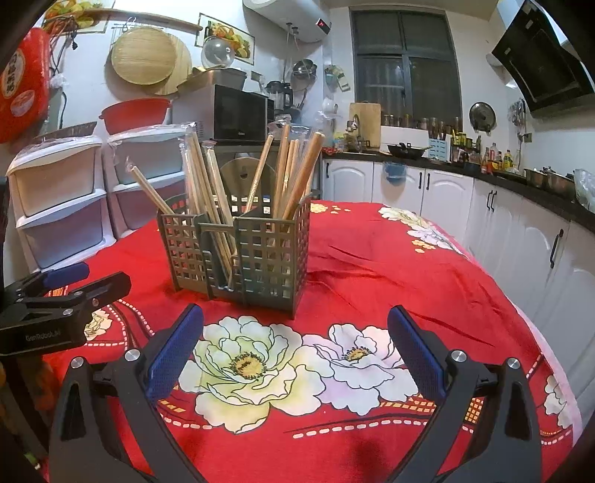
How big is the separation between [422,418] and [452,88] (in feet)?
8.57

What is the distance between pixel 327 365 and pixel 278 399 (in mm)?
54

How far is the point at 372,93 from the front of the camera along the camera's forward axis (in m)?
1.98

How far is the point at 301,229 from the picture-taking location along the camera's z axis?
22.9 cm

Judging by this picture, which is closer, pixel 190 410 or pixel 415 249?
pixel 190 410

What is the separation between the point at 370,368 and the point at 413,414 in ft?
0.20

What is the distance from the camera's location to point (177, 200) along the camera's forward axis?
0.27 metres

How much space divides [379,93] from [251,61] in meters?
1.43

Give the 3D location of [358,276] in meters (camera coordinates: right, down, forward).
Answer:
(0.084, 0.044, 0.294)

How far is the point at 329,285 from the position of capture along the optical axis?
28.5 cm

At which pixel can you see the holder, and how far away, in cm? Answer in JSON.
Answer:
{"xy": [238, 253], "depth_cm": 22.9}

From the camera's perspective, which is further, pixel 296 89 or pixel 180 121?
pixel 296 89

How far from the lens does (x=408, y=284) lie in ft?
0.89

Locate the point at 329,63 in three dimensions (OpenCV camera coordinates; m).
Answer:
(0.346, -1.838, 1.770)

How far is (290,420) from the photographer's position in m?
0.13

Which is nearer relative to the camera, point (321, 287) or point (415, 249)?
point (321, 287)

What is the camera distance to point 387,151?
1.98 m

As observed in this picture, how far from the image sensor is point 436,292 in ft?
0.83
